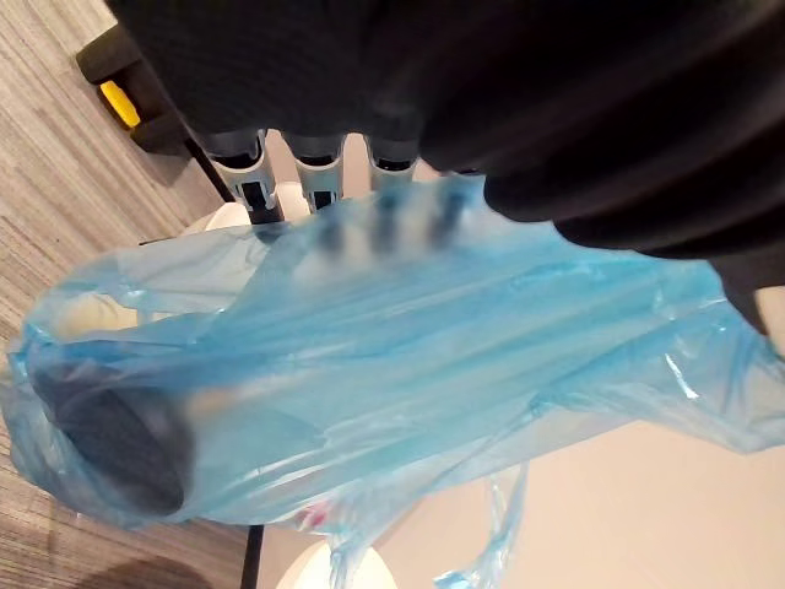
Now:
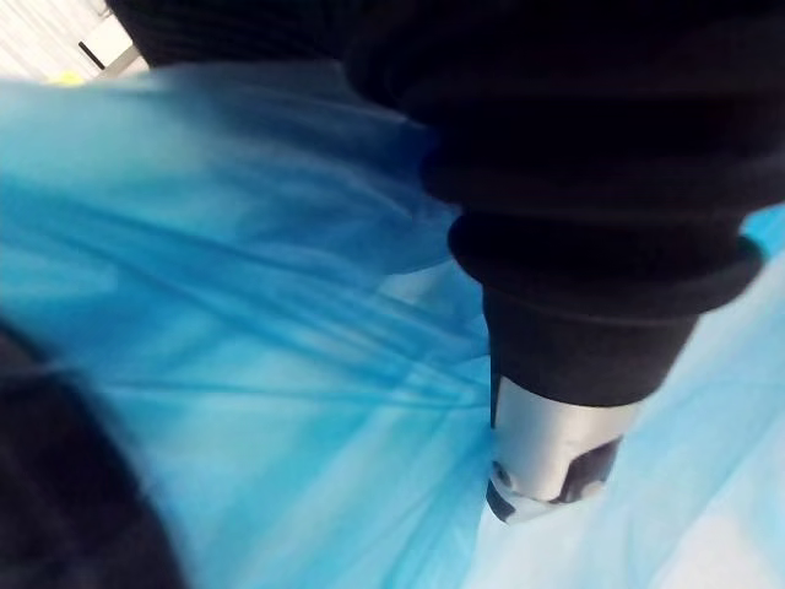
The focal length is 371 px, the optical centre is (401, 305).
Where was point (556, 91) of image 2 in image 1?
on the gripper
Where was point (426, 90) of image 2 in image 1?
on the gripper
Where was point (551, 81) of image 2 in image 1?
on the gripper
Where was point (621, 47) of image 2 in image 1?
on the gripper
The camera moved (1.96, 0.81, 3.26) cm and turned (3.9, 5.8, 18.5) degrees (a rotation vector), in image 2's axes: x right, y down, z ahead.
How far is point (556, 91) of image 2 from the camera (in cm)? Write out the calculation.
In image 1: it moves with the camera, so can't triangulate
Depth ≈ 6.5 cm
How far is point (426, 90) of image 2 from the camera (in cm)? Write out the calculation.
In image 1: it moves with the camera, so can't triangulate
Depth ≈ 8.1 cm
